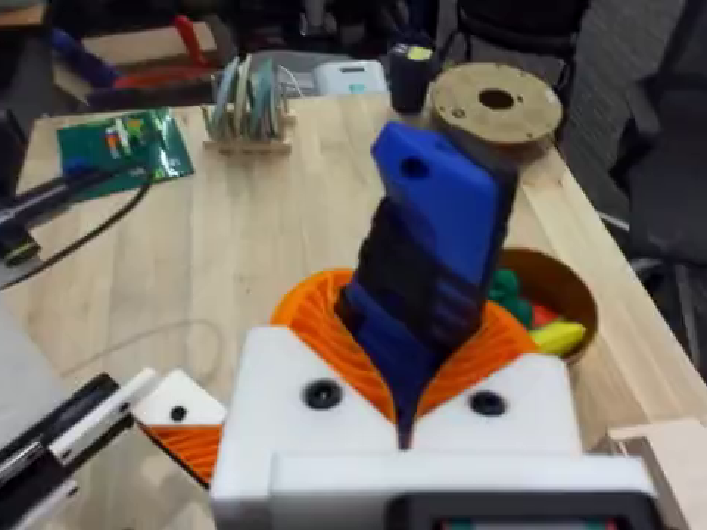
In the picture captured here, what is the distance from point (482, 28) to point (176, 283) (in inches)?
65.99

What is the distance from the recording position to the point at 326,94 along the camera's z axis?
0.950m

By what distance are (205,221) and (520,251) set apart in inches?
15.85

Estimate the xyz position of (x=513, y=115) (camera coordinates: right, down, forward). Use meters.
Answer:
(0.239, -0.224, 0.789)

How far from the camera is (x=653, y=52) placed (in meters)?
2.729

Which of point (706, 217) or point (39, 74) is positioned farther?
point (39, 74)

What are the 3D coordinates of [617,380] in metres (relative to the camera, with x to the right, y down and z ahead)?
(0.291, 0.127, 0.576)

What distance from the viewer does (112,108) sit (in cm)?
99.1

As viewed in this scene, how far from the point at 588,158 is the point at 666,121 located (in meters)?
0.733

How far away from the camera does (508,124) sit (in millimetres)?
777

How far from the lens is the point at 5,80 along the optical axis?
1.436m

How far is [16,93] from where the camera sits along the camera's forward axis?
4.775 feet

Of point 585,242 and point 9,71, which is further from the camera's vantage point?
point 9,71

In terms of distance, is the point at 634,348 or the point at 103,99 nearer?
the point at 634,348

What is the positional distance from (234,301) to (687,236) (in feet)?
3.931

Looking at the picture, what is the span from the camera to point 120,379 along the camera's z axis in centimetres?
57.6

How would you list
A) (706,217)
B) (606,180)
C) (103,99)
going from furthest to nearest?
1. (606,180)
2. (706,217)
3. (103,99)

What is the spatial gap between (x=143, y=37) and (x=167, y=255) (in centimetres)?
77.2

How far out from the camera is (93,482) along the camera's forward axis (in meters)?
0.512

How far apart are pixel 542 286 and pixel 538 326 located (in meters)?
0.062

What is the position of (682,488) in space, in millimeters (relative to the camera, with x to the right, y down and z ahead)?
(288, 196, 456)

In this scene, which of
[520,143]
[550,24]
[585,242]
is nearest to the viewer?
[585,242]

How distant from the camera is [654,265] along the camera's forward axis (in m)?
1.721
